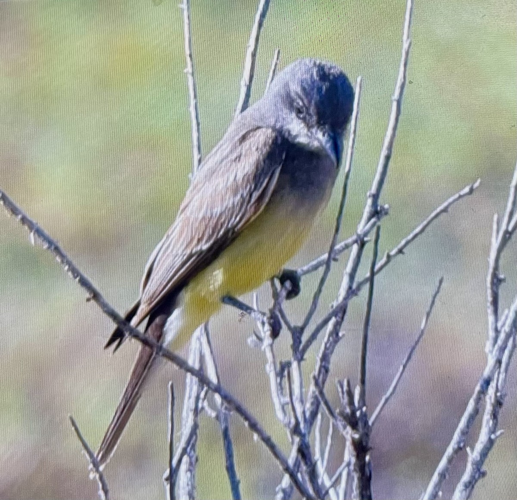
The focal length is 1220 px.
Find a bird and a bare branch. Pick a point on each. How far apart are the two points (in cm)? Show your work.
Bird: pixel (238, 213), depth ≈ 57.7 cm
Bare branch: pixel (340, 209), depth ≈ 46.5 cm
Difference in the image plane ≈ 4.0 cm
Depth difference = 57.7 - 46.5 = 11.2 cm
Straight-line distance = √(difference in the image plane² + depth difference²) = √(4.0² + 11.2²) = 11.9 cm
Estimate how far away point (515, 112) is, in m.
0.548
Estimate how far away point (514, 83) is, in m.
0.551
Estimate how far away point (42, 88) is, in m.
0.594
